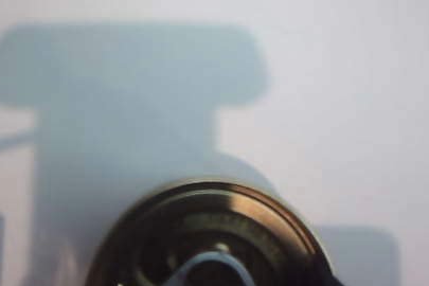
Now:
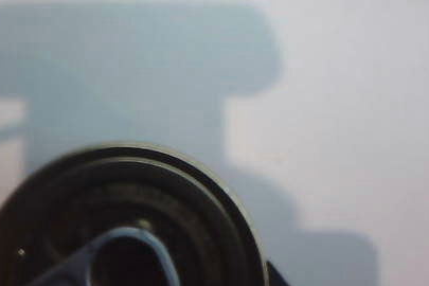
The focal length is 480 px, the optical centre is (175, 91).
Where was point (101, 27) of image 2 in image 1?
[215, 66]
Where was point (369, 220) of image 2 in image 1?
out of view
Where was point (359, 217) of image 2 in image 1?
out of view
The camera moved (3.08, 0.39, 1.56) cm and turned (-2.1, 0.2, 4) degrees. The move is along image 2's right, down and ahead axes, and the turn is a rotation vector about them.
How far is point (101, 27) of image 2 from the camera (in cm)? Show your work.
Match in image 1: (215, 66)
Lens distortion: small
With the camera's turn undone = (215, 66) rotated by (2.1, -0.2, -4) degrees = (211, 46)
Parallax in x = 211 − 101 = 110 px
Pixels from centre = 211 − 175 = 36 px
Depth = (focal length × move right − pixels from centre × move ahead) / parallax = (480 × 3.08 − 36 × 1.56) / 110 = (1478.4 − 56.16) / 110 = 1422.24 / 110 = 12.9 cm
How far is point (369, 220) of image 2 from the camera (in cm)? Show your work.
Match in image 1: out of view, so can't triangulate
Estimated depth ≈ 12.5 cm
